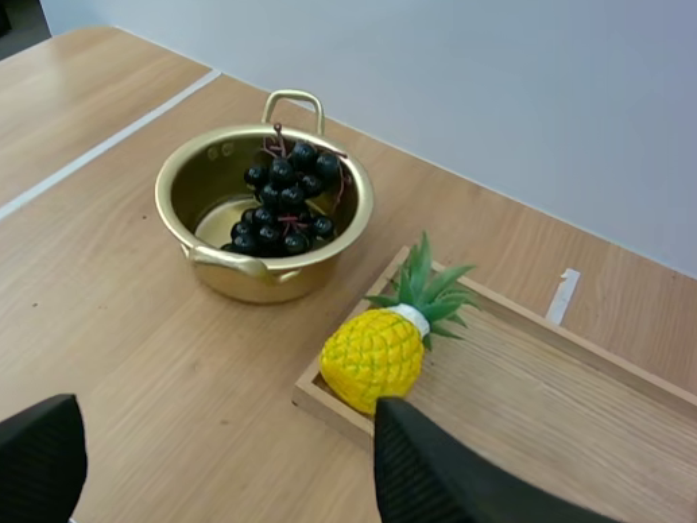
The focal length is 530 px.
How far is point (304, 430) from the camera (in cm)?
35.1
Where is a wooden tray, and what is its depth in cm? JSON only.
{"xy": [552, 407], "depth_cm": 36.2}
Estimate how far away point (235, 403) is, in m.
0.361
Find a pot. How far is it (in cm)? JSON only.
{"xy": [201, 192], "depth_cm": 45.3}
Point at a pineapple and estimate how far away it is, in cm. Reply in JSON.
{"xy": [372, 356], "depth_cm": 31.6}
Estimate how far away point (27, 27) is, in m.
2.124
